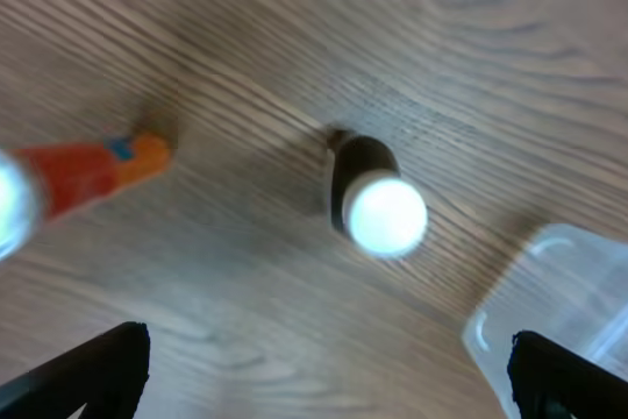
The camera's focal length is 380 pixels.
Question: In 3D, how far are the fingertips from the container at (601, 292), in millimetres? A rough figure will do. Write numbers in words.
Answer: Two hundred seventy-seven millimetres

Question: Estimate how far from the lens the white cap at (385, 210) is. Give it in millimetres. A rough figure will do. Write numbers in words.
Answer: One hundred thirty-three millimetres

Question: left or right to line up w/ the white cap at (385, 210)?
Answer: Right

